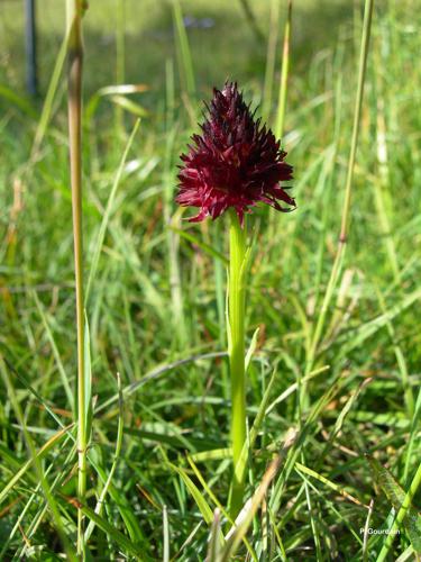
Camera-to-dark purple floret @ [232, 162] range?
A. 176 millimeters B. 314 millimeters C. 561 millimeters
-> A
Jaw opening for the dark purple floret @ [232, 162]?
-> 20 millimeters
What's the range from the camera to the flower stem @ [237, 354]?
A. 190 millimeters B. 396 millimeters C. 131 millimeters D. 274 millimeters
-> A
